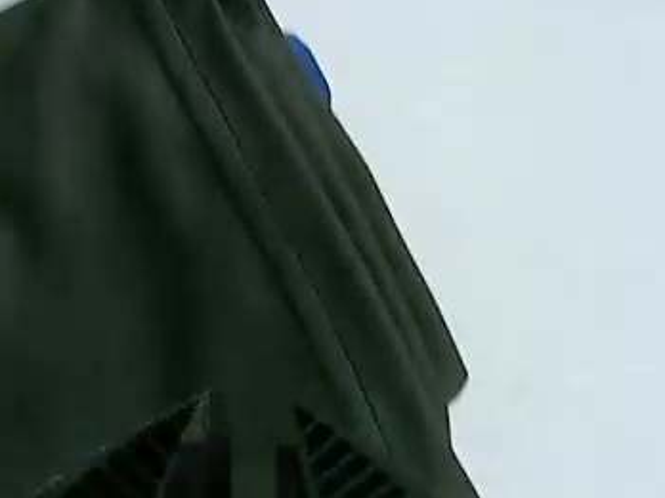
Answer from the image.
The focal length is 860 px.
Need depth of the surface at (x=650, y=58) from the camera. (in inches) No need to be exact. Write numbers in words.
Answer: eleven inches
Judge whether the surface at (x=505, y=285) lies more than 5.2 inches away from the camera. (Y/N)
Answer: Y
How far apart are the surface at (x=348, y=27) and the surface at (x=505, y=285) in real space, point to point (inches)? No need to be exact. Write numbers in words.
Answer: four inches
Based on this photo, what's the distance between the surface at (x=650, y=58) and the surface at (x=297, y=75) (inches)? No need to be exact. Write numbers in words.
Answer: five inches
